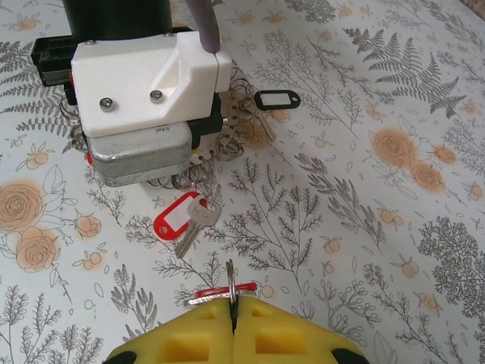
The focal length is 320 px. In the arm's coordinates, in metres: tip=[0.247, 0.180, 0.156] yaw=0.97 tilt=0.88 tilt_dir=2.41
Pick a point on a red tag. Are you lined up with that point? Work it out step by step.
Red tag: pixel (171, 222)
Spot straight below the gripper: (199, 329)
Error right in the image: about -0.024 m
Error up in the image: about 0.078 m
Image right, in the arm's axes = (cos(yaw), sin(yaw)) = (cos(0.97), sin(0.97)) = (0.565, 0.825)
Image up, in the arm's axes = (-sin(yaw), cos(yaw)) = (-0.825, 0.565)
Move = error right * image right + error up * image up = -0.024 * (0.565, 0.825) + 0.078 * (-0.825, 0.565) = (-0.078, 0.024) m
Goal = tip + move = (0.247, 0.180) + (-0.078, 0.024) = (0.169, 0.204) m
Distance to move = sqrt((-0.078)^2 + 0.024^2) = 0.082 m
Lined up (within 0.02 m)? 0.082 >= 0.02, so no
